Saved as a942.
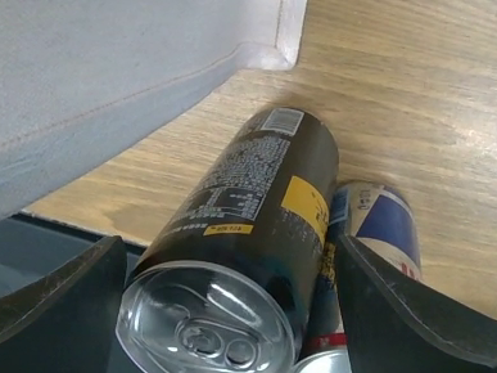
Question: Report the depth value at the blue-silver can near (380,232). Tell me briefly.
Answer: Looks like 0.213 meters.

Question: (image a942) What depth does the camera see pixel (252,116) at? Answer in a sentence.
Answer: The depth is 0.272 meters.

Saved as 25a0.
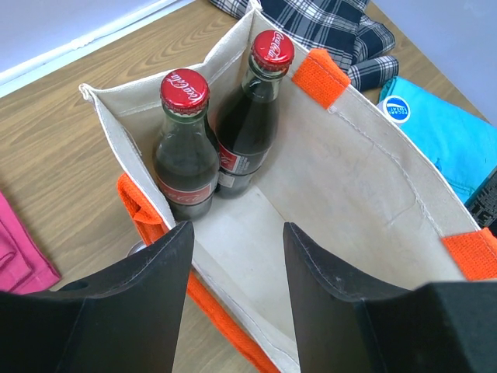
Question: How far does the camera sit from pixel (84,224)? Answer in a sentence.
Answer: It's roughly 0.407 meters from the lens.

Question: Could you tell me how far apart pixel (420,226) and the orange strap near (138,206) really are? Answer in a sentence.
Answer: It's about 0.224 meters.

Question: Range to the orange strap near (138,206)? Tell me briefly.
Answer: Depth: 0.194 meters.

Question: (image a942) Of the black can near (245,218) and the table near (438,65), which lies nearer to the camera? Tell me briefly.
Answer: The black can, I think.

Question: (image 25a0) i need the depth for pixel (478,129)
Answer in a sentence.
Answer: That's 0.537 meters.

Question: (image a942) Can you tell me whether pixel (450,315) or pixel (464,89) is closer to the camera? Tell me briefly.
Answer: Closer: pixel (450,315)

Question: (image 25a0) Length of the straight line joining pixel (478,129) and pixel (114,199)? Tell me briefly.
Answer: Best guess: 0.619 meters.

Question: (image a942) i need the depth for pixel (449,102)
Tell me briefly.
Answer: Somewhere near 0.246 meters.

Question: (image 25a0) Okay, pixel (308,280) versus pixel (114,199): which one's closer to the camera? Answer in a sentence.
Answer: Pretty sure it's pixel (308,280).

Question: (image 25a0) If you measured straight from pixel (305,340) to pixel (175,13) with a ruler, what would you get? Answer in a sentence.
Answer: That's roughly 0.579 meters.

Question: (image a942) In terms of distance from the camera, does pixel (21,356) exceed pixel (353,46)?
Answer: No

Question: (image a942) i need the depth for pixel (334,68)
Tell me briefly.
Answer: About 0.253 meters.

